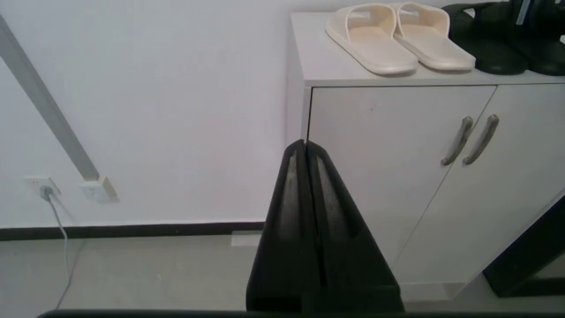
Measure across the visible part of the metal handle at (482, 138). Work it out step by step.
Real size ≈ 7.6 cm
Opposite edges: (468, 164), (496, 116)
Apparent size = √((496 - 468)² + (164 - 116)²) = 56 px
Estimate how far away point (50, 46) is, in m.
0.52
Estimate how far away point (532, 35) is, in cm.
37.1
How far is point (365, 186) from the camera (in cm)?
43.3
